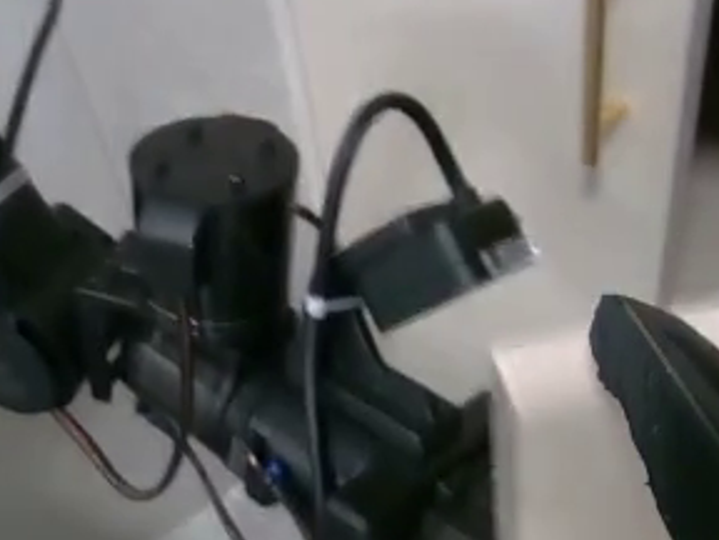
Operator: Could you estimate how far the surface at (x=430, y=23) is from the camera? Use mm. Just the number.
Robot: 612
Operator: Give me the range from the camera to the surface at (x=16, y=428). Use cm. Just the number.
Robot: 82.9
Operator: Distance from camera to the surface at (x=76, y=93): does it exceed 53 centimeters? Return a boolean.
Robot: true
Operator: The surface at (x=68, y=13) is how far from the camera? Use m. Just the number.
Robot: 0.680
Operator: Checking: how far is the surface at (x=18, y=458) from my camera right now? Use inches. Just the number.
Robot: 33.2
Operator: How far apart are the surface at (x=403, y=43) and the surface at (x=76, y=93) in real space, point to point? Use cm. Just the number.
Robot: 28.9
